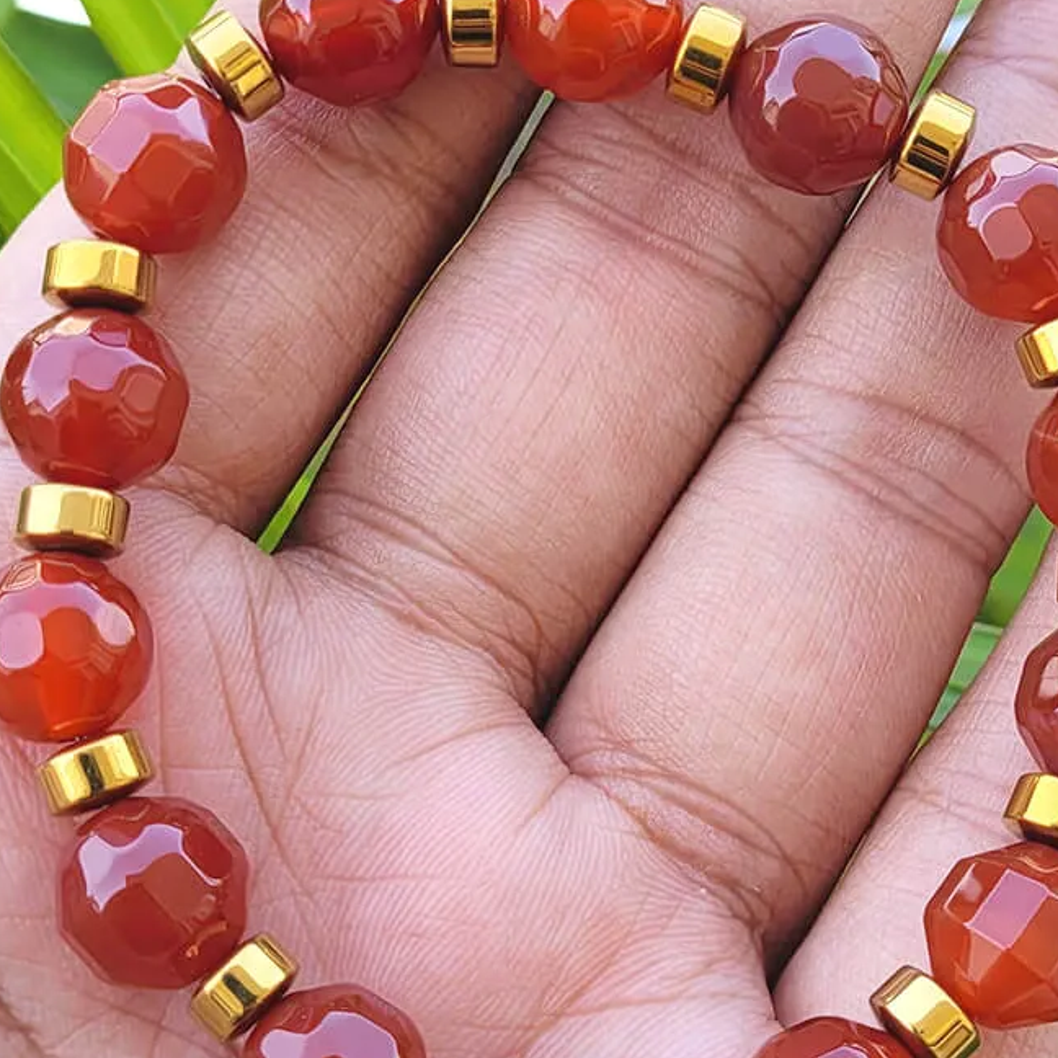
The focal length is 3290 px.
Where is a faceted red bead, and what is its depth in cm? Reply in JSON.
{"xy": [154, 892], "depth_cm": 17.1}
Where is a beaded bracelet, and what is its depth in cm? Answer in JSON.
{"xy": [191, 857], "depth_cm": 17.5}
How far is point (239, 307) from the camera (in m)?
0.18
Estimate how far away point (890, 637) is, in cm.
18.5
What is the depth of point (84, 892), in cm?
17.1
